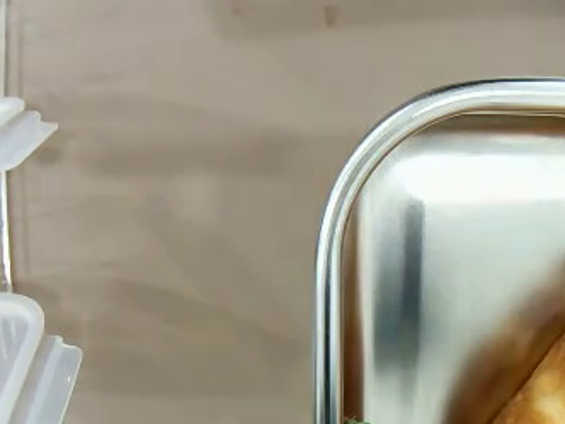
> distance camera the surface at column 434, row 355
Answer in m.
0.178
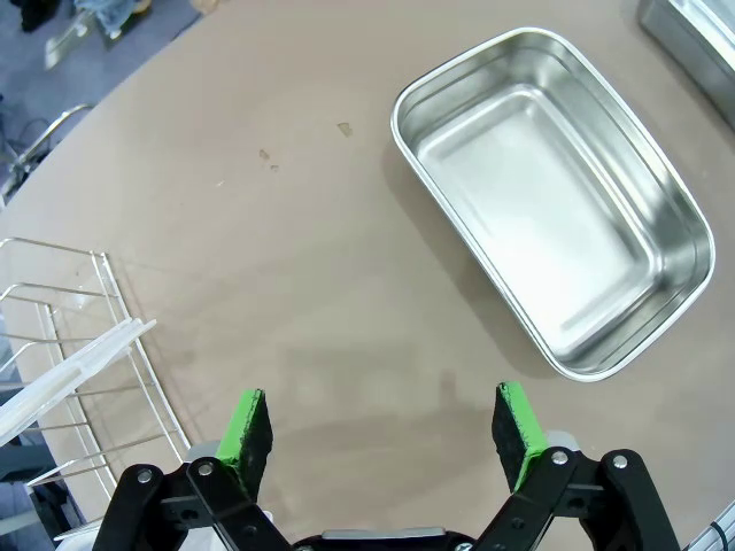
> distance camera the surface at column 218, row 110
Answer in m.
0.287
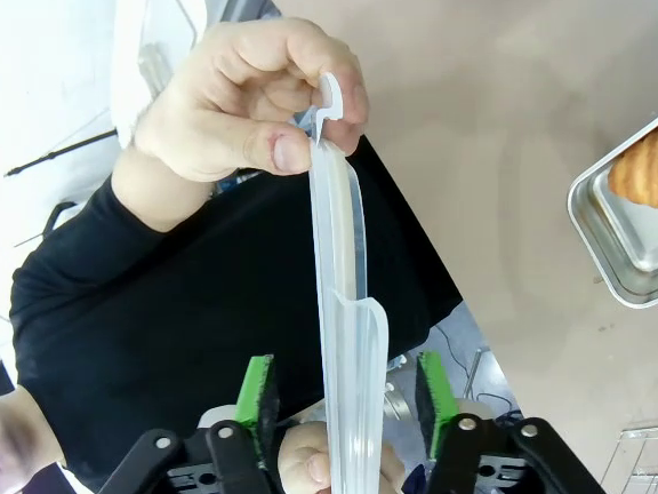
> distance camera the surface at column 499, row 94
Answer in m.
0.365
